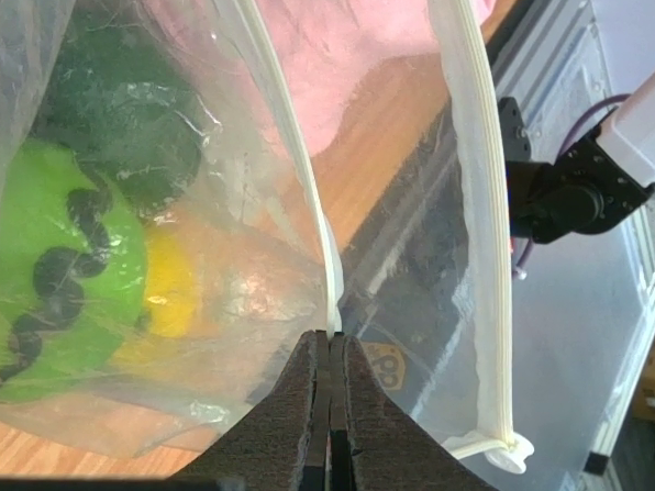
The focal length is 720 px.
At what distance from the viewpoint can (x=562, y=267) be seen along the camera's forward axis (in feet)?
2.546

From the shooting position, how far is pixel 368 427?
95mm

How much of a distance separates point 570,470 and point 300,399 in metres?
0.847

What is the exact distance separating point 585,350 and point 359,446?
32.80 inches

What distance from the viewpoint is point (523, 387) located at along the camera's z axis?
73.2 centimetres

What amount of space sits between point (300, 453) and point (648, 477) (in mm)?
4648

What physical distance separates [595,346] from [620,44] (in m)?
0.361

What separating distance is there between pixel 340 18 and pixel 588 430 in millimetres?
763

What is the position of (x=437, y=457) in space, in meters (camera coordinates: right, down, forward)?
(0.013, 0.026, 0.085)

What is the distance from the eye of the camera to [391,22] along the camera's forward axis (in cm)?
30.1

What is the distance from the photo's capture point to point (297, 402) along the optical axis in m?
0.104

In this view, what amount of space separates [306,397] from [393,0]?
22.1 centimetres

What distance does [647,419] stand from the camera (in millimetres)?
3878

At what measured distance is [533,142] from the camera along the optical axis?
69.4 centimetres

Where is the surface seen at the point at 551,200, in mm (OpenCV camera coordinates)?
(163, -33, 521)

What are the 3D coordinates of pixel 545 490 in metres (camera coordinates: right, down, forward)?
(0.248, 0.279, 0.801)

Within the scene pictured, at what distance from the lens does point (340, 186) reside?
0.479m

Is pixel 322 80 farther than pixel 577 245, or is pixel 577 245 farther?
pixel 577 245

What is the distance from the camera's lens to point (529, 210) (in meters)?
0.543
